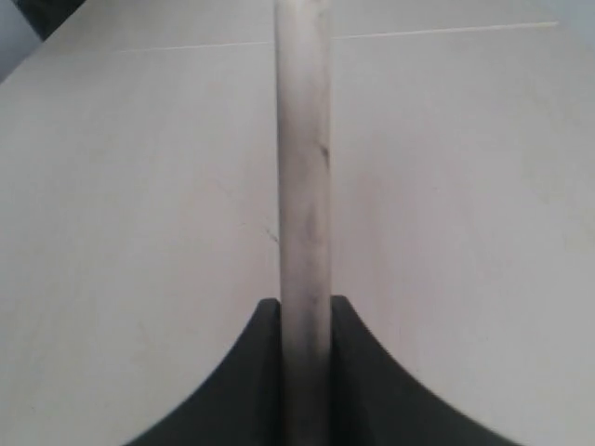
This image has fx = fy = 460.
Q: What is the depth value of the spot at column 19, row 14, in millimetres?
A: 1043 millimetres
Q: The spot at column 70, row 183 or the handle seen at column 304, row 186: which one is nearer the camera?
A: The handle seen at column 304, row 186
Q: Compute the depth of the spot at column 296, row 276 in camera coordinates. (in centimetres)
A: 8.9 centimetres
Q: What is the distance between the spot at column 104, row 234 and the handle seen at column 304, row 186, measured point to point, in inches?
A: 12.3 inches
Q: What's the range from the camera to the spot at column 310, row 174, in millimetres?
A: 85 millimetres
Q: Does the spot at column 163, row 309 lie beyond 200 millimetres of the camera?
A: Yes
